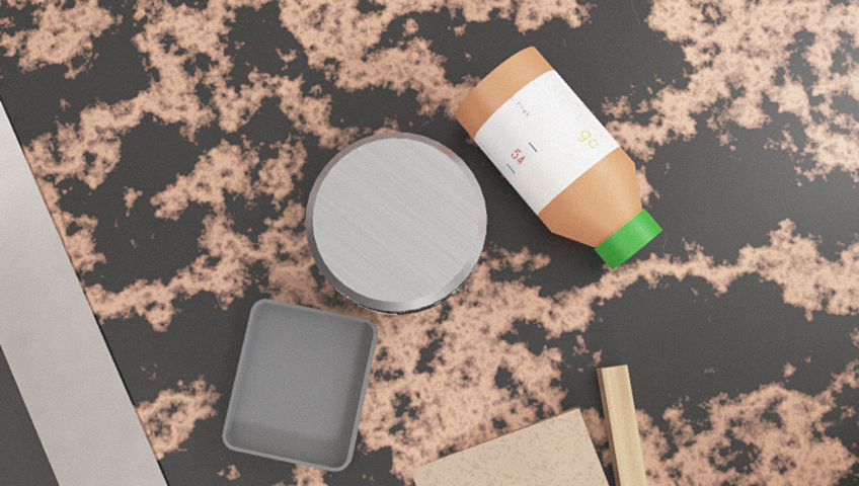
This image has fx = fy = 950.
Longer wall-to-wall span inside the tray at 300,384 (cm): 7.0
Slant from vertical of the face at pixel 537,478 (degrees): 81
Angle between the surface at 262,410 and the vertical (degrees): 90
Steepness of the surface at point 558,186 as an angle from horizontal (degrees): 33
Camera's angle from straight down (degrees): 8
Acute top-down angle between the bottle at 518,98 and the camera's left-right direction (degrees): 51
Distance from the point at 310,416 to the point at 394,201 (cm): 11.3
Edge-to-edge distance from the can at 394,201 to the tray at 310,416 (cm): 0.5
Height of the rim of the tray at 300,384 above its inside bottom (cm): 0.9
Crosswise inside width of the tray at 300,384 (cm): 5.9
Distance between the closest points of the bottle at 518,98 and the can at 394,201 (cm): 1.2
